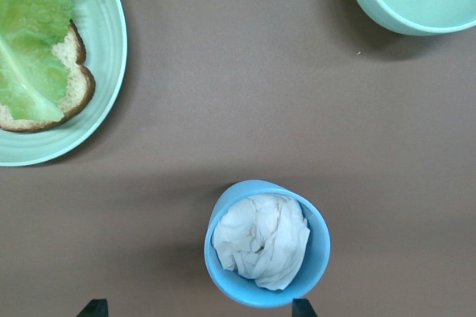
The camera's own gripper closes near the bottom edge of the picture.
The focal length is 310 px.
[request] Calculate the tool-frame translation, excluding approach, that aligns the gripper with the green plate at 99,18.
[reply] left 3.6 in; up 7.6 in
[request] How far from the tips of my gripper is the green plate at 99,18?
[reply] 9.4 in
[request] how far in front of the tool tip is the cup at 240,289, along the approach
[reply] 1.9 in
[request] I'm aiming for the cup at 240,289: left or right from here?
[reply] right
